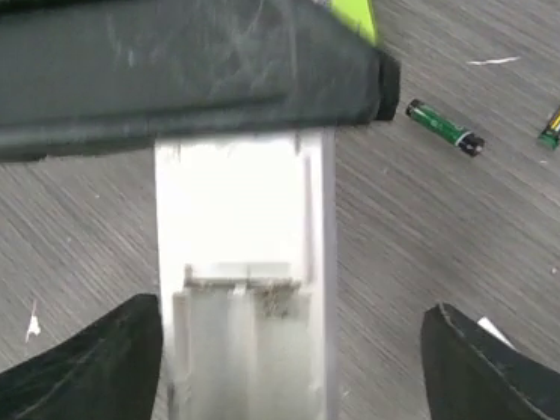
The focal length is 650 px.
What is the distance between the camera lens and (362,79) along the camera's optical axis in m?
0.098

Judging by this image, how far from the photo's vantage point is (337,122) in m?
0.100

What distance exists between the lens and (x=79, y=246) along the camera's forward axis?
384 millimetres

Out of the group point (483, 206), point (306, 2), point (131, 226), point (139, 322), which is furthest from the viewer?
point (131, 226)

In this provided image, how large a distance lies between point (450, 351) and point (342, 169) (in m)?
0.231

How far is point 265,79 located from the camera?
10.0 cm

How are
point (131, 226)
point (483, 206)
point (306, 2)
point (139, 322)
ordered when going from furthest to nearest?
1. point (131, 226)
2. point (483, 206)
3. point (139, 322)
4. point (306, 2)

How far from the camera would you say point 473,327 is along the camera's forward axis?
12.2 centimetres

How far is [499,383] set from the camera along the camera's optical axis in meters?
0.093

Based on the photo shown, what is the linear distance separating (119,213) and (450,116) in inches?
7.62

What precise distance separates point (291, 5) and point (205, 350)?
0.059 meters

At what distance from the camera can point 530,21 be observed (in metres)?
0.340

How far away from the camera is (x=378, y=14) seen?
36.9 cm

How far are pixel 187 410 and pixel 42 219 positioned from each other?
0.311 m

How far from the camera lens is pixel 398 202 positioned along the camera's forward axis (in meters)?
0.332

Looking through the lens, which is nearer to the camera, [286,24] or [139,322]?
[286,24]

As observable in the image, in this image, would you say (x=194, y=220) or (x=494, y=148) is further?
(x=494, y=148)

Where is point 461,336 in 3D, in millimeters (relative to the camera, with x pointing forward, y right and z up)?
(115, 33, -23)

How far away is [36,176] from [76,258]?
0.063m

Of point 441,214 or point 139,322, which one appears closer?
point 139,322

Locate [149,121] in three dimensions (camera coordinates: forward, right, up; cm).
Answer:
(10.2, -2.0, 1.4)

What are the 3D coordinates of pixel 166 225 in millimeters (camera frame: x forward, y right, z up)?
(113, -19, -3)

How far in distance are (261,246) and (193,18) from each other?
1.48 inches
